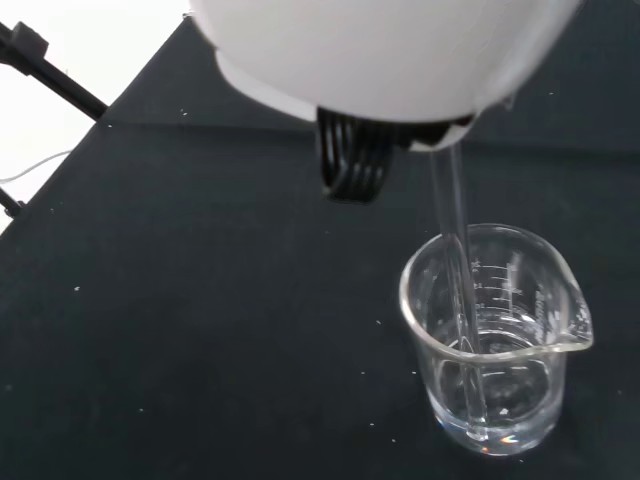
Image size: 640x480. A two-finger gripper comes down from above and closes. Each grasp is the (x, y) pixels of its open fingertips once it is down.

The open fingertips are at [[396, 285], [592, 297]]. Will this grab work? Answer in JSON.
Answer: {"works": true}

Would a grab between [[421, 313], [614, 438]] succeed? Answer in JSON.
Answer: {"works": false, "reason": "finger_hits_object"}

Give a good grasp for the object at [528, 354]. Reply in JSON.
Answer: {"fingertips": [[387, 326], [606, 321]]}

